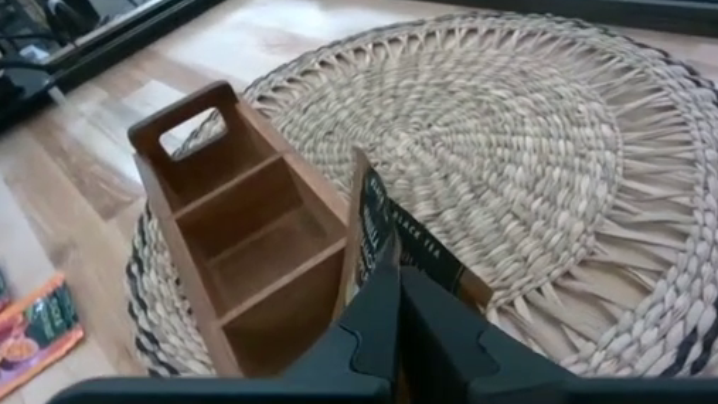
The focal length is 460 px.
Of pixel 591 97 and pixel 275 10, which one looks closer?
pixel 591 97

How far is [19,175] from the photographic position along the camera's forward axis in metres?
0.420

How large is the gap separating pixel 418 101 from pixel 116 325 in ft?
0.795

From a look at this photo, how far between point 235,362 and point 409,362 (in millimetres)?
93

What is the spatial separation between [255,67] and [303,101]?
4.33 inches

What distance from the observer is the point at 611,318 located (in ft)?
0.625

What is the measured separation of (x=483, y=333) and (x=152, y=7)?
0.695 metres

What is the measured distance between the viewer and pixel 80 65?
1.770ft

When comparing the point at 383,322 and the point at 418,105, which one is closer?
the point at 383,322

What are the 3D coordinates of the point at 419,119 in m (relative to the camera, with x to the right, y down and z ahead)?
(0.042, -0.056, 0.315)

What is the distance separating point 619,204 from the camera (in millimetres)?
228

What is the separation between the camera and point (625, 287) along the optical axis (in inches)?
7.83

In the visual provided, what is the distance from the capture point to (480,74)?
13.26 inches

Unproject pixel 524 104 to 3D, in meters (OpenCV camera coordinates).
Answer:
(0.108, -0.064, 0.300)

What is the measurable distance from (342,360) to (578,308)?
0.549ft

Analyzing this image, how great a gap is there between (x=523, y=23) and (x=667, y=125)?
6.36 inches

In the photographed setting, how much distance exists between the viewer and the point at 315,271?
7.25 inches

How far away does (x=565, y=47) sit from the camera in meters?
0.335

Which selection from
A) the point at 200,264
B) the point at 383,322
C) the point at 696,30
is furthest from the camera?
the point at 696,30

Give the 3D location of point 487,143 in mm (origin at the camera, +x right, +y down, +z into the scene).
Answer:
(79, -36, 282)

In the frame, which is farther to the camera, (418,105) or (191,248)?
(418,105)

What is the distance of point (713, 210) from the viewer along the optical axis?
213 mm

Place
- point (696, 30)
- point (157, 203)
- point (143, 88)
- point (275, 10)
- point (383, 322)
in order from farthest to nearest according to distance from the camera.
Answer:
1. point (275, 10)
2. point (143, 88)
3. point (696, 30)
4. point (157, 203)
5. point (383, 322)
